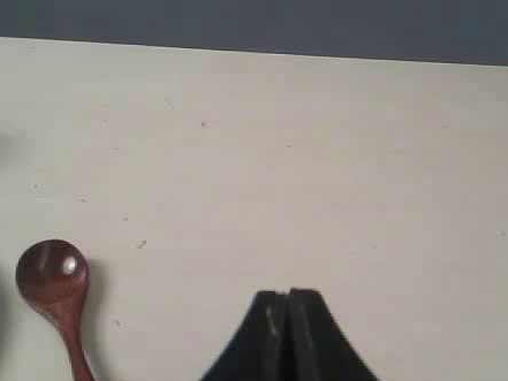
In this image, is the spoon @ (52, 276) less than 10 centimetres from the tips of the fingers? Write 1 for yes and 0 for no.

0

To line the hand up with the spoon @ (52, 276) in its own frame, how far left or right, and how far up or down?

14.1 centimetres to the left; 10.2 centimetres down

